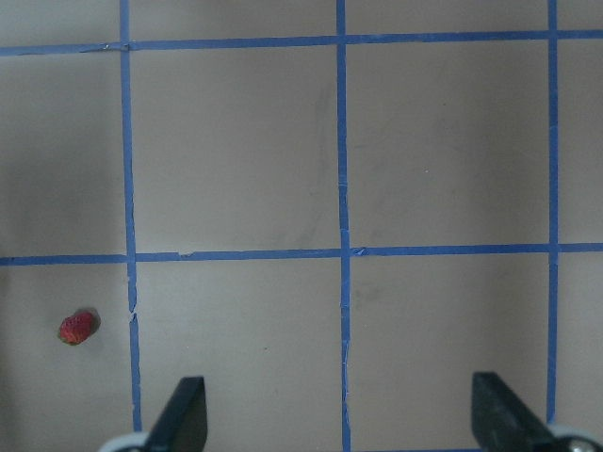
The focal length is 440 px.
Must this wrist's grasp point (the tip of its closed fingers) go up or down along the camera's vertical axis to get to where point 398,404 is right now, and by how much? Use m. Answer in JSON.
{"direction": "down", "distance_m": 0.146}

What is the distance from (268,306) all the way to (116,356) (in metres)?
0.185

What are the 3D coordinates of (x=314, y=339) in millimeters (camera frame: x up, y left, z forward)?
(-128, -13, 501)

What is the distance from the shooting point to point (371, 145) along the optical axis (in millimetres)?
490

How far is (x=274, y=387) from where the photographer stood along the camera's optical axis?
0.504 metres

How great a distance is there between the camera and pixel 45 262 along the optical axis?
0.496 m

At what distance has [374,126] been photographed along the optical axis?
0.488 metres

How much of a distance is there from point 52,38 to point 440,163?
455 mm

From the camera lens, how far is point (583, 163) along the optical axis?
48.9 centimetres

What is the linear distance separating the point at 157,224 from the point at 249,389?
216mm

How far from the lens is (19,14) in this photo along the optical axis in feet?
1.588

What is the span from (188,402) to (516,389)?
0.488 metres

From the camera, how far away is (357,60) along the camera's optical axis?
1.590 feet

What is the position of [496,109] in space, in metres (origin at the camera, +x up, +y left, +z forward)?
(0.132, -0.215, 0.487)

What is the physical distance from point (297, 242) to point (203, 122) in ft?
0.559

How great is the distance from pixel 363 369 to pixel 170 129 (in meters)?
0.350

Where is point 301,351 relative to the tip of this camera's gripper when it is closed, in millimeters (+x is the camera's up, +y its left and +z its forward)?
(-85, 13, 341)

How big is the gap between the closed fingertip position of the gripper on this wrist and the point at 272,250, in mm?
340

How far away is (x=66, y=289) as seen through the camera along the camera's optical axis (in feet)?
1.633

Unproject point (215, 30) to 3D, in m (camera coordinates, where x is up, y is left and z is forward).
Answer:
(0.218, 0.097, 0.484)

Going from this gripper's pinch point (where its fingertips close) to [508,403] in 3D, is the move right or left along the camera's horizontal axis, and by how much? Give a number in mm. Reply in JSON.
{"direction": "right", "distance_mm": 46}

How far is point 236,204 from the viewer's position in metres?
0.493
